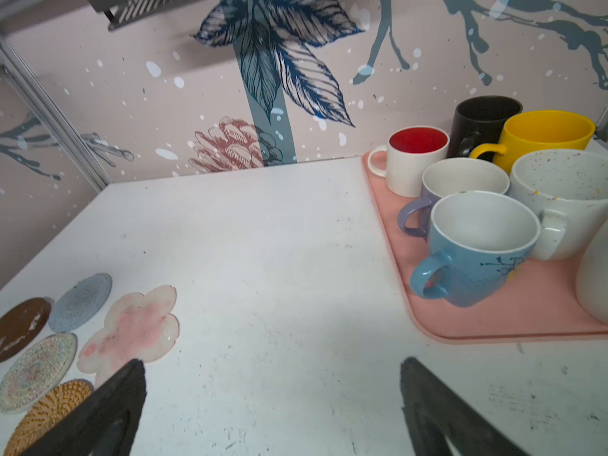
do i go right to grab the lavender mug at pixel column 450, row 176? Yes
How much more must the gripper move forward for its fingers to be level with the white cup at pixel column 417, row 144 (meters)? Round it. About 0.37 m, forward only.
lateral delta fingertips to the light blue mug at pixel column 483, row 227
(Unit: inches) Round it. I'd say 9 in right.
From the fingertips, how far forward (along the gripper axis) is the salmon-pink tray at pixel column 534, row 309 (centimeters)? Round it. Approximately 14 cm.
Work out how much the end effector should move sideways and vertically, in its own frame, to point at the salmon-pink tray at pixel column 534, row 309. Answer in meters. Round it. Shift 0.28 m right and 0.11 m down.
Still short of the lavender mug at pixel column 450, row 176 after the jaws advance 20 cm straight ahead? Yes
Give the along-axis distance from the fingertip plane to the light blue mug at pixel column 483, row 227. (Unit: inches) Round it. The light blue mug at pixel column 483, row 227: 7 in.
